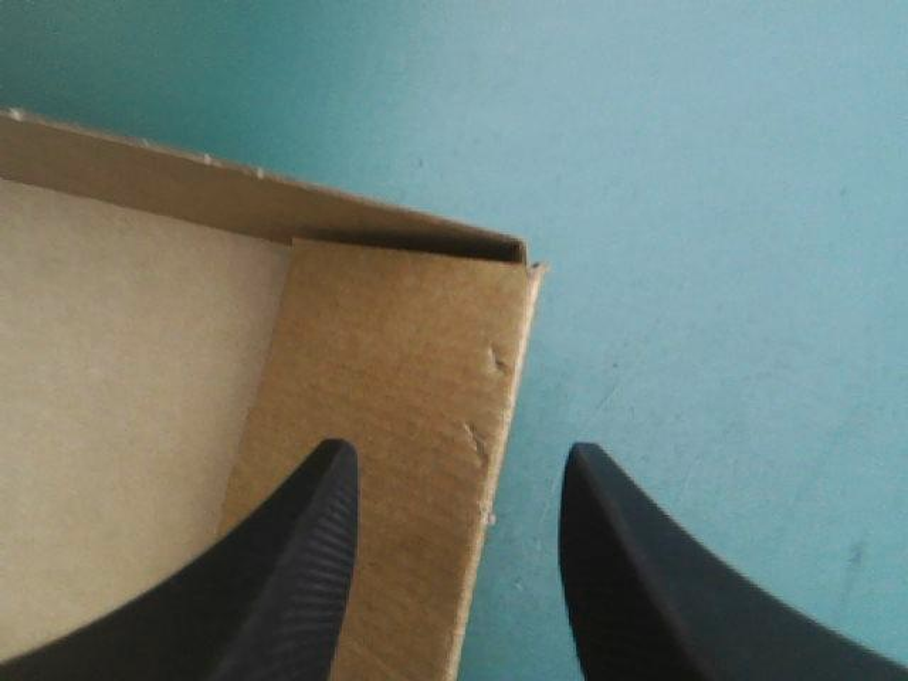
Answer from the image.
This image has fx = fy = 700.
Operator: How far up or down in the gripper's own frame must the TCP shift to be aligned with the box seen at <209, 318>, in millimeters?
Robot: 24 millimeters down
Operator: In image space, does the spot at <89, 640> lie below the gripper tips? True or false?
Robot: true
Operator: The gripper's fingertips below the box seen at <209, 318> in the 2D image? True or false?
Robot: true
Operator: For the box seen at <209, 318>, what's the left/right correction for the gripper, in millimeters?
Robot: 93 millimeters to the left
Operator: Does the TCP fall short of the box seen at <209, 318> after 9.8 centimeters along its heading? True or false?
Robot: true
